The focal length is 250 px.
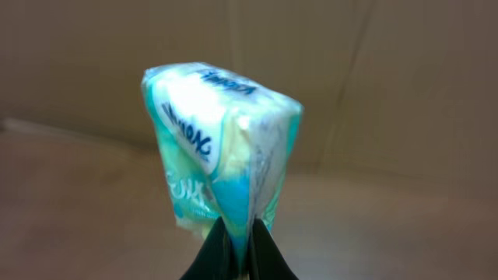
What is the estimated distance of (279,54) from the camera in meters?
0.289

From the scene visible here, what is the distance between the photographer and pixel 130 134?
47.5 cm

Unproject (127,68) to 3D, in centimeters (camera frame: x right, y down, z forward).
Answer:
(-16.6, -9.9, 34.9)

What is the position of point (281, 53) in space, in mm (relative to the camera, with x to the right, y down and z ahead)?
(39, -98, 287)

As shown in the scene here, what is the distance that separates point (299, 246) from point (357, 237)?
0.328ft

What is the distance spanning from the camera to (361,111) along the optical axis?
330 mm

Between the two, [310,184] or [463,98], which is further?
[310,184]

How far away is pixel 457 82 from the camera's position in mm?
277

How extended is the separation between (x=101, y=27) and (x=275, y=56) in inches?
8.50

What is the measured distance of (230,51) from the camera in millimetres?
298

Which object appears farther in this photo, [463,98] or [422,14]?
[463,98]

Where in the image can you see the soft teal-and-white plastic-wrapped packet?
(222, 147)

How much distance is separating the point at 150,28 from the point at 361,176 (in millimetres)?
397

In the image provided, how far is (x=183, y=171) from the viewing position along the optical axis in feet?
0.355

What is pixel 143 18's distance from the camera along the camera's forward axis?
0.940ft

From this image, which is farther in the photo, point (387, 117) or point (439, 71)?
point (387, 117)

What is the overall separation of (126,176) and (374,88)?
0.464m

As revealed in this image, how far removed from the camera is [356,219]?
0.439 m
